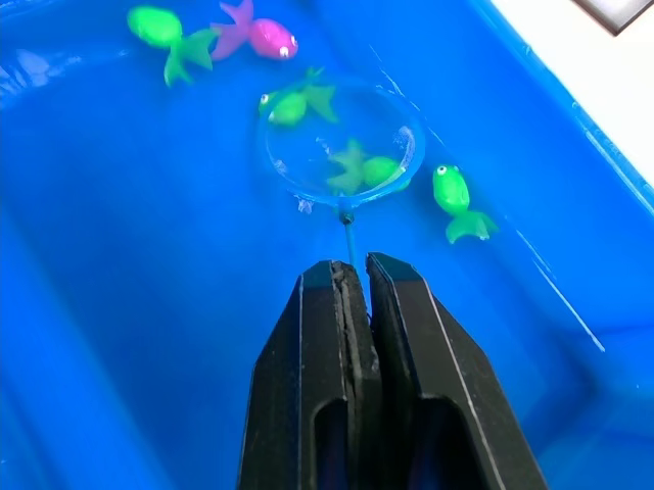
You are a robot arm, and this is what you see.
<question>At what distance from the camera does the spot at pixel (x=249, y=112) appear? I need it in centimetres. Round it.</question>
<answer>17 centimetres</answer>
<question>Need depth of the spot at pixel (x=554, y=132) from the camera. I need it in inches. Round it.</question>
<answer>6 inches</answer>
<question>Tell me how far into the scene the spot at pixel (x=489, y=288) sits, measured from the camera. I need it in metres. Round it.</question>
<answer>0.17 metres</answer>
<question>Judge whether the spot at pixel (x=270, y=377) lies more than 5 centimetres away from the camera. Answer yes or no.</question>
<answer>yes</answer>
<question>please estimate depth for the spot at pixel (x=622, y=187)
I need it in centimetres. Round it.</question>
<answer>14 centimetres</answer>
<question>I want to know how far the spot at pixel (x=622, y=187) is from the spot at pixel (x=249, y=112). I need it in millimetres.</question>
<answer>145 millimetres</answer>
